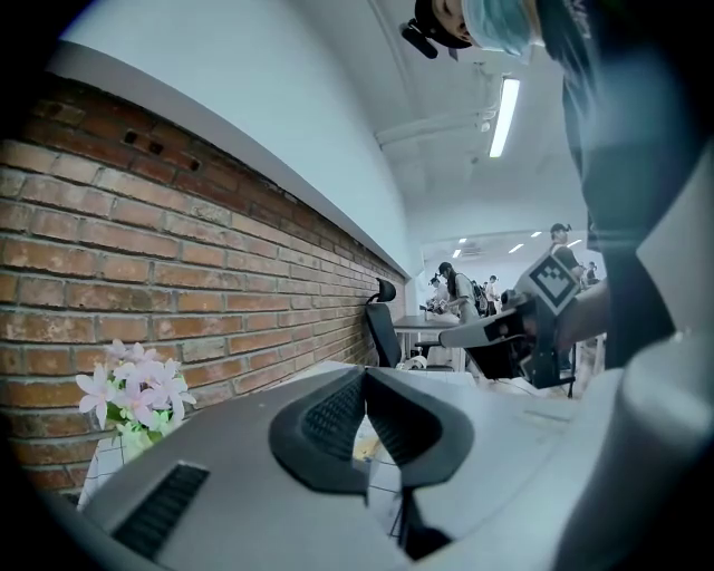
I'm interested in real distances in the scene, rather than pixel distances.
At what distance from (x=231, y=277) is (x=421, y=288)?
329.0cm

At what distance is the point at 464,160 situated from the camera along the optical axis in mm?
1983

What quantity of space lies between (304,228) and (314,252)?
12.0cm

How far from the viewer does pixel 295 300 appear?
626mm

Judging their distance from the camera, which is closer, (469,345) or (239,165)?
(469,345)

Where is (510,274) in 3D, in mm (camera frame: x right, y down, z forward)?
(3877, -261, 3466)

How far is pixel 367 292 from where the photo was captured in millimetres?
1313

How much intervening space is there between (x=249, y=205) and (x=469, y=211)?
3.42 meters

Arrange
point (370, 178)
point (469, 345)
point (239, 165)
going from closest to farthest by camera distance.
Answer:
1. point (469, 345)
2. point (239, 165)
3. point (370, 178)

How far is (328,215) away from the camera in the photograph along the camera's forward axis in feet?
2.50

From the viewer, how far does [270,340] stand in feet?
1.64

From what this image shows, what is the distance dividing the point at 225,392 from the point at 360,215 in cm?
98.1

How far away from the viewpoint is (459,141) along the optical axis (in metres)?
1.66

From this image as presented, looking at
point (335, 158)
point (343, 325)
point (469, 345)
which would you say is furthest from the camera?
point (343, 325)

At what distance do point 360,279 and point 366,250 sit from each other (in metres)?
0.29

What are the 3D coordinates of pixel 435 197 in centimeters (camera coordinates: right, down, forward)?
(145.9, -166.7, 284.7)

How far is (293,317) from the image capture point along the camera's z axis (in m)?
0.61

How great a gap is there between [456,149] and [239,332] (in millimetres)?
3052

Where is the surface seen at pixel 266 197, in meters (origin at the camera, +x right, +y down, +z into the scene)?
(-0.329, -0.309, 0.513)

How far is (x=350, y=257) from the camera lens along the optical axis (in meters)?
1.10

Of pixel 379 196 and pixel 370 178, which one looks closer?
pixel 370 178

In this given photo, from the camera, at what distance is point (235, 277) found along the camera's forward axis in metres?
0.41

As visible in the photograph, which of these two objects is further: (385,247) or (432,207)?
(432,207)
